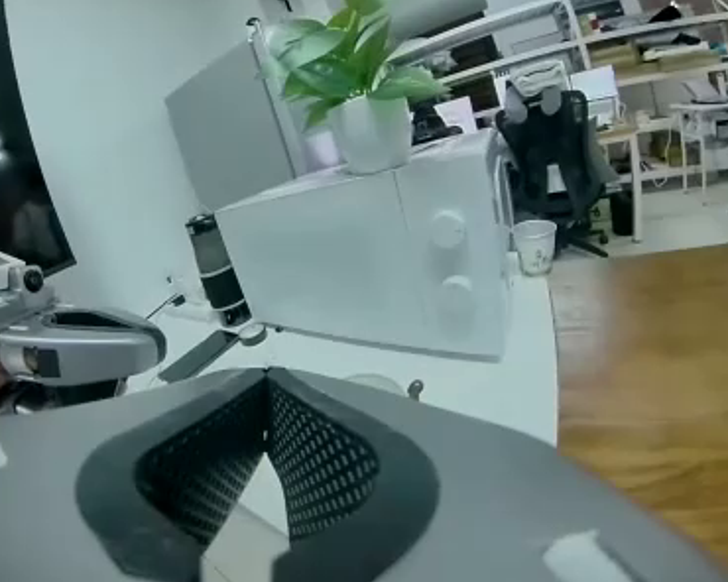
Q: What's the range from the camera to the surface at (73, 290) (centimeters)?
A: 67.4 centimeters, roughly.
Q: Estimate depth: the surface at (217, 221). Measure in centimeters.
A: It's roughly 49.7 centimeters from the lens.
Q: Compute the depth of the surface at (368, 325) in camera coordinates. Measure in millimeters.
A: Approximately 454 millimeters.
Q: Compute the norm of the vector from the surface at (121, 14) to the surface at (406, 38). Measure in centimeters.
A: Roughly 414.8 centimeters.
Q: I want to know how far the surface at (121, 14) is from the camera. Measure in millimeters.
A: Close to 594 millimeters.
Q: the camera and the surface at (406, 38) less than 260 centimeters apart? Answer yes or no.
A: No
